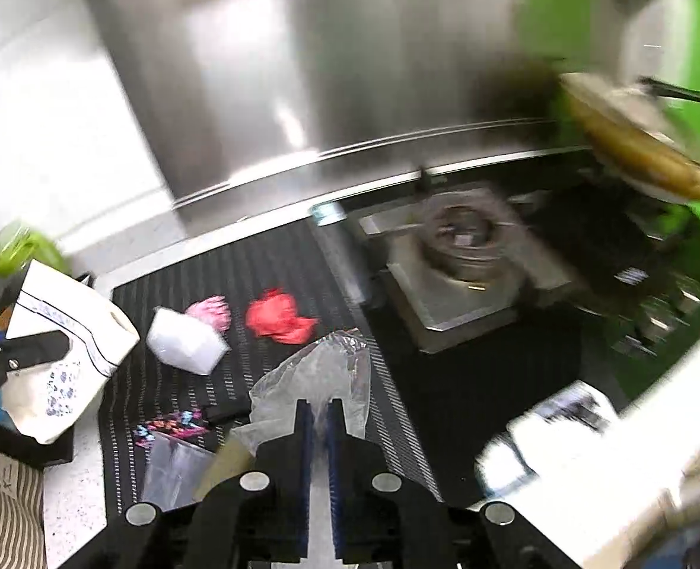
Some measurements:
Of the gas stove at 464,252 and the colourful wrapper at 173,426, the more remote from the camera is the gas stove.
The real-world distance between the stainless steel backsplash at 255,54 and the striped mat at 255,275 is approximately 27.2 cm.
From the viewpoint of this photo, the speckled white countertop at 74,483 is 25.8 cm away.
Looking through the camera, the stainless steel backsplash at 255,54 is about 36.0 cm away.
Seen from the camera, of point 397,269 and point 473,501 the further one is point 397,269.
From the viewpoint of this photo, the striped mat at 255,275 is 42.9 cm away.
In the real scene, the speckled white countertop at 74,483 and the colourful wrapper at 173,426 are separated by 14.7 cm, point to point.
